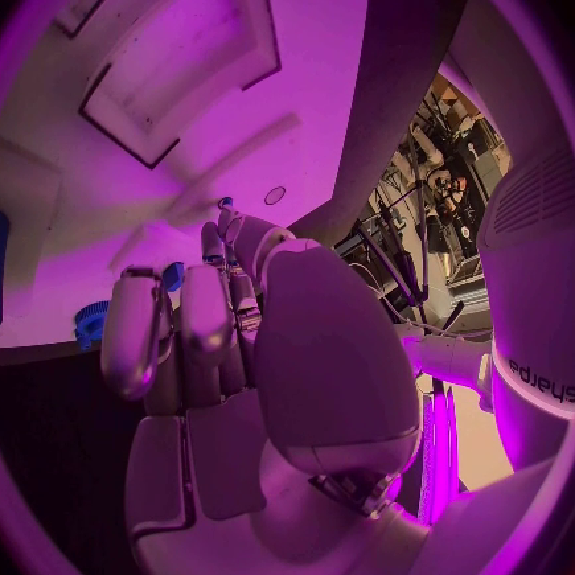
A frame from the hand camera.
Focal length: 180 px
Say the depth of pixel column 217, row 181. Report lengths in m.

0.107 m

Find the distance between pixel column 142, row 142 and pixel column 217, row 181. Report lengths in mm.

64 mm

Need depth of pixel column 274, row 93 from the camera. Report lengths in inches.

3.0 in

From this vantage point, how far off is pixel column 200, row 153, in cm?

8.5 cm

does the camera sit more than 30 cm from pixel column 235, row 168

No

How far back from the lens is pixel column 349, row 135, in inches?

5.8 in

